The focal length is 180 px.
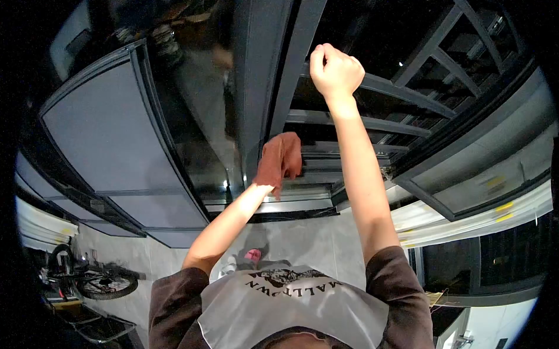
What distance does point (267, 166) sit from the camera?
1.076 feet

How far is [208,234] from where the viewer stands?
0.305 meters

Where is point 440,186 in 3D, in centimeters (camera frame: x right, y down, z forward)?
(72.5, 4.7, 57.0)

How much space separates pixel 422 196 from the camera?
2.123ft

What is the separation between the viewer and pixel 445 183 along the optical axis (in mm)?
550

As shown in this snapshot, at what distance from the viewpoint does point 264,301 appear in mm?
205

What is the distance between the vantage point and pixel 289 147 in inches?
15.37

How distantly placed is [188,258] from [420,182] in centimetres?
84.4

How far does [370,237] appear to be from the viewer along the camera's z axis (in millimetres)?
240

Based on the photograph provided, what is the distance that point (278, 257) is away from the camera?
47.39 inches

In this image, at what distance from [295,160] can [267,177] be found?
0.110 m

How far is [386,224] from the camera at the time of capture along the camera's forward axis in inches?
9.46

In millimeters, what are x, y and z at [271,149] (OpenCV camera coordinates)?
(-14, -46, 329)

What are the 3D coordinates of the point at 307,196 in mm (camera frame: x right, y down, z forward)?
(191, 147, 1209)
